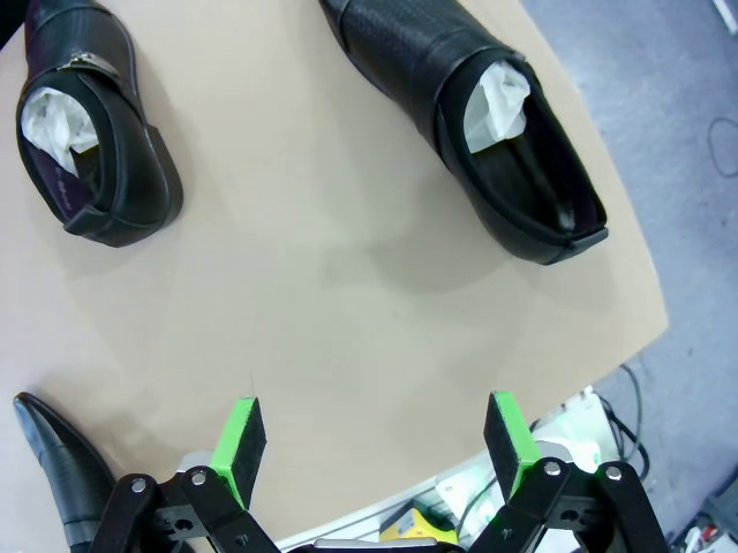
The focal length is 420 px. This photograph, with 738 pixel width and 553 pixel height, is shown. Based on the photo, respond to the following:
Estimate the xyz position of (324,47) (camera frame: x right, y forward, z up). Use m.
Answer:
(-0.032, 0.269, 0.172)

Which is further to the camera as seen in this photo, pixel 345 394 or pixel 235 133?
pixel 345 394

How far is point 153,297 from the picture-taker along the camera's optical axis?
0.312 meters

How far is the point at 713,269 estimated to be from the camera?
119.5 centimetres

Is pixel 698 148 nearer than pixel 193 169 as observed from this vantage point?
No

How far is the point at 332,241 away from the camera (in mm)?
302

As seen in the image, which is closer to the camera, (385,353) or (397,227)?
(397,227)

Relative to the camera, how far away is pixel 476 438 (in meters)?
0.342

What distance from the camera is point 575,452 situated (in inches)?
18.01

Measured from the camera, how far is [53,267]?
0.306 meters

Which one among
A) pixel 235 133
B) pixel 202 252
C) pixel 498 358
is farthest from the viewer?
pixel 498 358

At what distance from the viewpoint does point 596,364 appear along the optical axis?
326 millimetres

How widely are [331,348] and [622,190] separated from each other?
0.267m

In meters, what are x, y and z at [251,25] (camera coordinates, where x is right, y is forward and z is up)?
(-0.088, 0.264, 0.195)

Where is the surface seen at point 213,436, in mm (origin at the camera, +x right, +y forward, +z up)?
(-139, 342, -136)

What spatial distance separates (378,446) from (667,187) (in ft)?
4.487

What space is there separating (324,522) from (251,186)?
0.317 metres

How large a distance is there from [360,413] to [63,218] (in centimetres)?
26.6

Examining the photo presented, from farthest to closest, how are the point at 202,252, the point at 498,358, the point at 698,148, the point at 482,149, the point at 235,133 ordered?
the point at 698,148
the point at 498,358
the point at 202,252
the point at 235,133
the point at 482,149

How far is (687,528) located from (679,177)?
1828mm

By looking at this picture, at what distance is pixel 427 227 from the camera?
300 millimetres

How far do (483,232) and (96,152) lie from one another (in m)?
0.294

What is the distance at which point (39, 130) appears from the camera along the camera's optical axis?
20.8 cm
